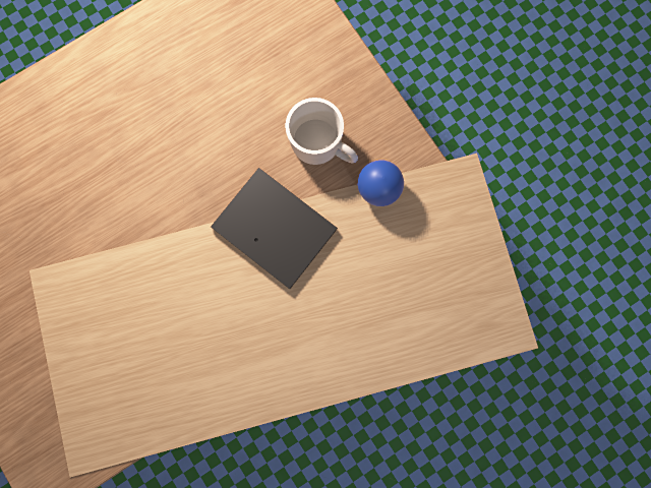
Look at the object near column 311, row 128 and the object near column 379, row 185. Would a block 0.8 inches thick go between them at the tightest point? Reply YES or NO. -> NO
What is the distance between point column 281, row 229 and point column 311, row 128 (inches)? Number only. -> 6.1
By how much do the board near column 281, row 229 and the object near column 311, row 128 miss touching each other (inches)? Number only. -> 1.8
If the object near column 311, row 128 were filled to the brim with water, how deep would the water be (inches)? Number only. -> 2.3
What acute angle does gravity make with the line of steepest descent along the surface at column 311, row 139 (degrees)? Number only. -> 90
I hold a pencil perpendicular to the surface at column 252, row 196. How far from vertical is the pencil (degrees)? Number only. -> 0
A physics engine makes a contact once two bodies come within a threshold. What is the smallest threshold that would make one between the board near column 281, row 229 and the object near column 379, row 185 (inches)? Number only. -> 2.1
